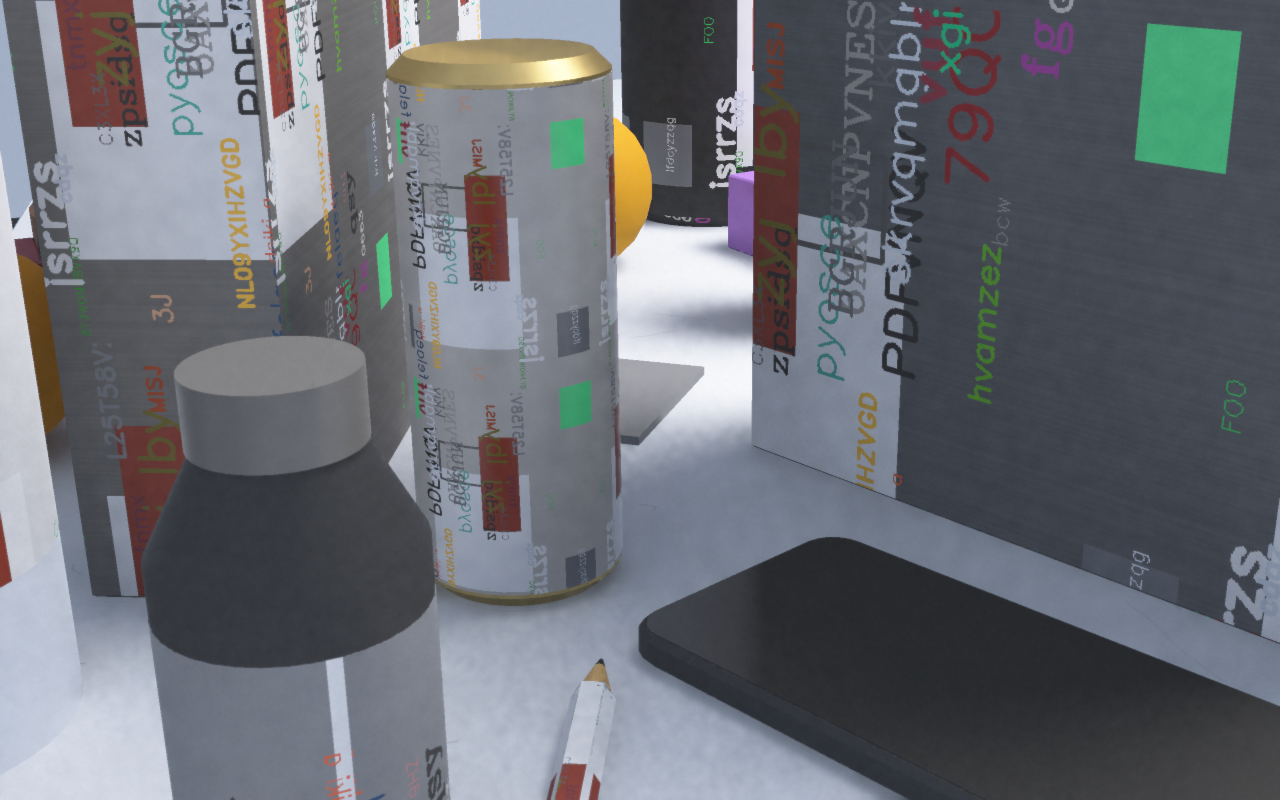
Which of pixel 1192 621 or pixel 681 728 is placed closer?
pixel 681 728

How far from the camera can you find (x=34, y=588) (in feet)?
1.075

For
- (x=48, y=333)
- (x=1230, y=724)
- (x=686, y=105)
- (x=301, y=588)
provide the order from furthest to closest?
(x=686, y=105) → (x=48, y=333) → (x=1230, y=724) → (x=301, y=588)

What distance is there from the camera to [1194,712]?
0.325 metres

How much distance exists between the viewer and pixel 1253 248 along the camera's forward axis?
1.144ft

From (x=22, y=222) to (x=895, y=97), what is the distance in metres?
0.536

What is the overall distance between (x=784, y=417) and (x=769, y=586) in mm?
103

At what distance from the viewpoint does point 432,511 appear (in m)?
0.389

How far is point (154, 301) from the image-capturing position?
0.371 metres

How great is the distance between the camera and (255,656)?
0.243 meters

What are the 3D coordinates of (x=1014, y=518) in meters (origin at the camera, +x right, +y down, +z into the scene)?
(0.100, 0.032, 0.418)

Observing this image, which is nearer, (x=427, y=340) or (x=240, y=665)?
(x=240, y=665)

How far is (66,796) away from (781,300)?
242 mm

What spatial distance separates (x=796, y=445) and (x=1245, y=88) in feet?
0.584

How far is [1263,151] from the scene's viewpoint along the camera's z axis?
1.120 ft

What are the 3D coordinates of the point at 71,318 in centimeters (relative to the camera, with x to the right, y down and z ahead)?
(-13.6, -1.9, 37.4)

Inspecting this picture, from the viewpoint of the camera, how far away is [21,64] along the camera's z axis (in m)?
0.354

